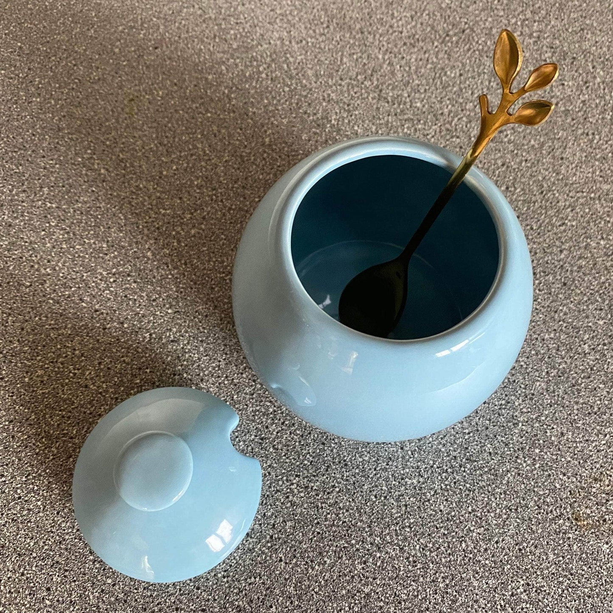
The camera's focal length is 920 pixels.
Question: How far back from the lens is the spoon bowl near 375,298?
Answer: About 361 millimetres.

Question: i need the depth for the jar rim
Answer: Somewhere near 321 millimetres.

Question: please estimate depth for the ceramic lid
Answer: 318 millimetres or so.

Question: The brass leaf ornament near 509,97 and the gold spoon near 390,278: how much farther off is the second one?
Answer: My estimate is 63 millimetres.

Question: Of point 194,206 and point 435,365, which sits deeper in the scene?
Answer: Point 194,206 sits farther back.

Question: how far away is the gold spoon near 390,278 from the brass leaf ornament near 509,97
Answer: Around 90 millimetres, point to point.

